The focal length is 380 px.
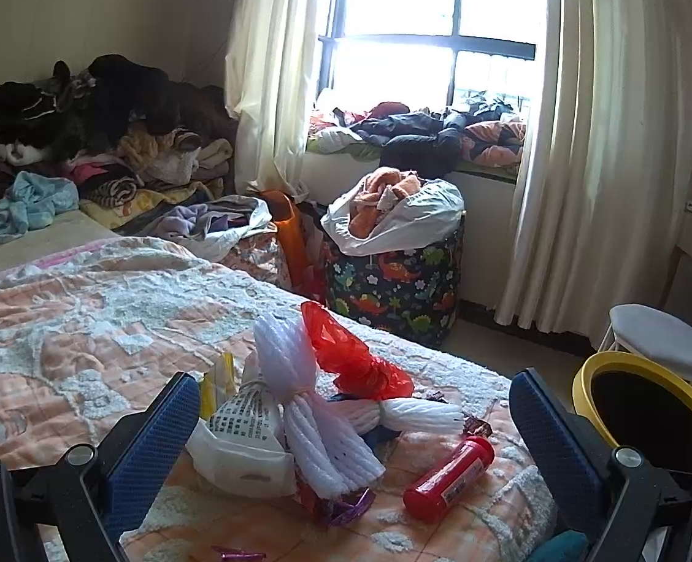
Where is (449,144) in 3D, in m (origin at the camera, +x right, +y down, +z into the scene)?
(0.416, -0.546, 1.405)

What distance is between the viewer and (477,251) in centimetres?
147.1

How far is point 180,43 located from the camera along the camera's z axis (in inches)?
80.47

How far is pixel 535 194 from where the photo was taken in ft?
3.869

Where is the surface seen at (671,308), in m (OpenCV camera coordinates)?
(1.269, 0.115, 1.064)

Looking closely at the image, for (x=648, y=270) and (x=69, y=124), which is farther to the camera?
(x=69, y=124)

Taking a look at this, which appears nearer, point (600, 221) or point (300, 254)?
point (600, 221)

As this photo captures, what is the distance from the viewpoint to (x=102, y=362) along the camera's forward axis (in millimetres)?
359

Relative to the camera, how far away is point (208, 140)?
1.675m

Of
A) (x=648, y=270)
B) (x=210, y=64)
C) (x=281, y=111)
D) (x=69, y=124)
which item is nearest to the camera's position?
(x=648, y=270)

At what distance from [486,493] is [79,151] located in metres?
1.704

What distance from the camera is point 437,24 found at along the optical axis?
6.237 feet

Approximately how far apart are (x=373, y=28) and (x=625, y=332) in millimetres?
2355

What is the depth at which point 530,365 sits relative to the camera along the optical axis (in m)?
1.309

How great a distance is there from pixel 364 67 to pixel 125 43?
1.592m

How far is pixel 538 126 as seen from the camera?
3.613 ft

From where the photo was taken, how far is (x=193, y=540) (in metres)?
0.197

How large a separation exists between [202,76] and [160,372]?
2.221 metres

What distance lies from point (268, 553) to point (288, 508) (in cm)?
4.3

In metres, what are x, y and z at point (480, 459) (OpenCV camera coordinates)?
(0.111, 0.148, 0.275)

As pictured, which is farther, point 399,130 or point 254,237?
point 399,130

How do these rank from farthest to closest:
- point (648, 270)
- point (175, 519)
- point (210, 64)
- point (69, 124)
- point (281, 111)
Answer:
point (210, 64)
point (281, 111)
point (69, 124)
point (648, 270)
point (175, 519)

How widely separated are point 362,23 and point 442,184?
1.673m
